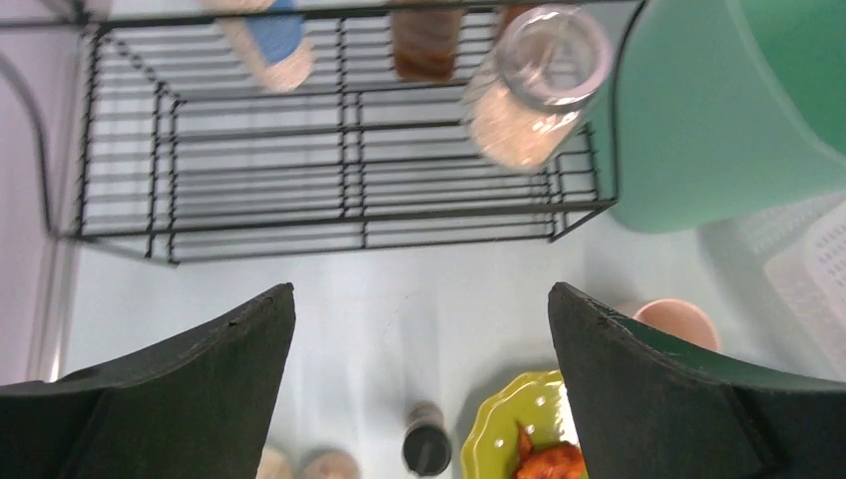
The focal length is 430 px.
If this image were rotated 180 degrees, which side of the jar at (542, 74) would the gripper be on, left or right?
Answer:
Right.
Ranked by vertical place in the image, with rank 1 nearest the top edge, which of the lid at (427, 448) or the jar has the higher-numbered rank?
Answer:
The lid.
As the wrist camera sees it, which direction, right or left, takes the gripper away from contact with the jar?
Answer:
Left.
